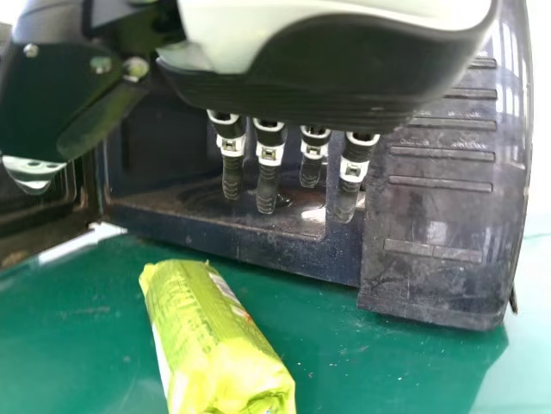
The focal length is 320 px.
Q: Distance between pixel x=411, y=365 and pixel x=416, y=348 please
Report lengths in centimetres. Digits only.
A: 1.8
Q: how far between pixel x=413, y=160 and pixel x=204, y=326
Report lengths in centimetres. Digits only.
A: 15.8
Q: How far into the scene is pixel x=413, y=160, counting from the camera, in centimetres? Digits only.
A: 19.9
Q: Is pixel x=481, y=390 more than 25 cm from where the picture was taken? (Y/N)
A: N
Q: What's the extra depth of pixel x=416, y=348 beyond pixel x=199, y=304, in centimetres? Digits only.
A: 3.7
Q: What's the range from the camera to pixel x=42, y=388, in centimetres? Digits only.
A: 14.5
